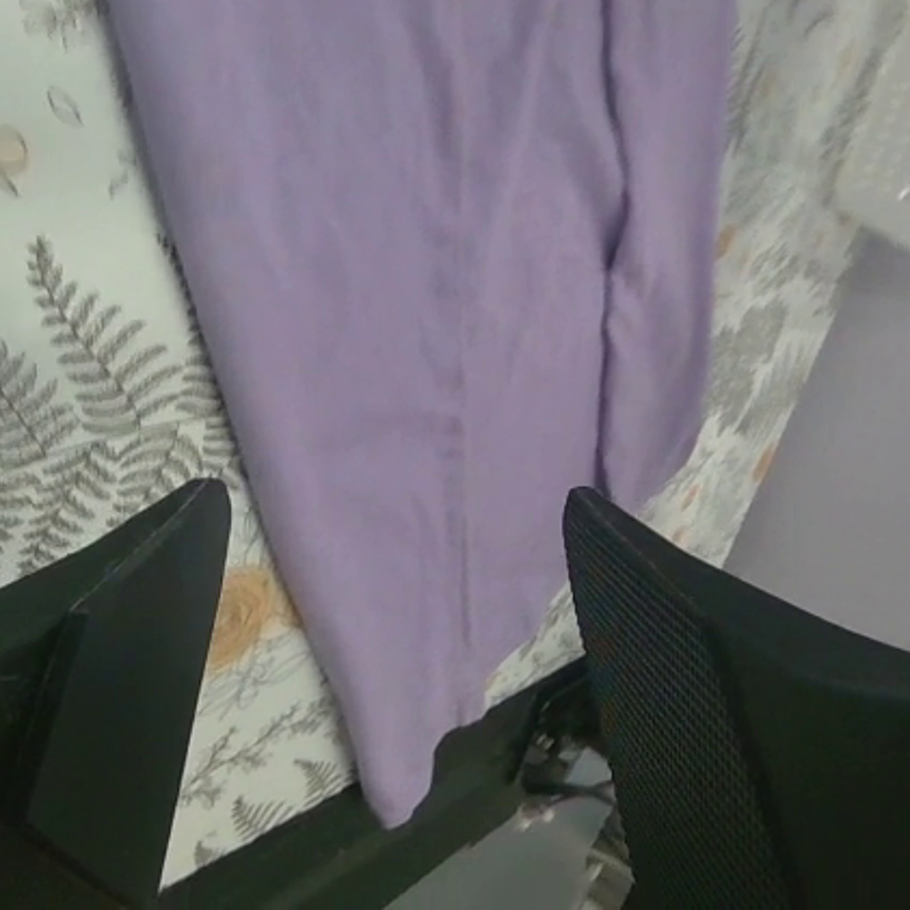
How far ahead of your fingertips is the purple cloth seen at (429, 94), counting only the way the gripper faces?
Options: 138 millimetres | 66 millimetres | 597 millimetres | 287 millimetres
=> 138 millimetres
